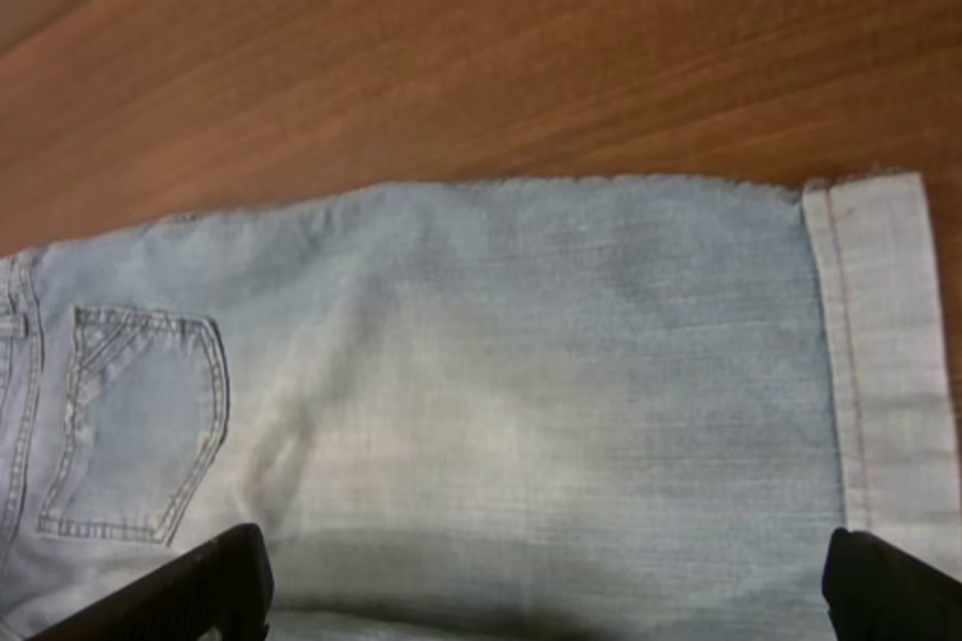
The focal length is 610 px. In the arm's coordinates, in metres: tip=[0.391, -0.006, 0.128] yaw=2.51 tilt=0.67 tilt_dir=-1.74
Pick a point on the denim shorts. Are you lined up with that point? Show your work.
Denim shorts: at (548, 395)
Where the gripper would land if it went straight down: (686, 484)
Offset right in the picture: about -0.055 m
Offset up in the picture: about 0.034 m
Picture right, in the arm's axes = (cos(yaw), sin(yaw)) = (cos(2.51), sin(2.51)) = (-0.807, 0.590)
Picture up, in the arm's axes = (-sin(yaw), cos(yaw)) = (-0.590, -0.807)
Move = offset right * picture right + offset up * picture up = -0.055 * (-0.807, 0.590) + 0.034 * (-0.590, -0.807) = (0.024, -0.060) m
Target = tip + move = (0.391, -0.006) + (0.024, -0.060) = (0.415, -0.066) m
Length of the move = sqrt(0.024^2 + (-0.060)^2) = 0.065 m
Lined up (within 0.02 m)? 0.065 >= 0.02, so no
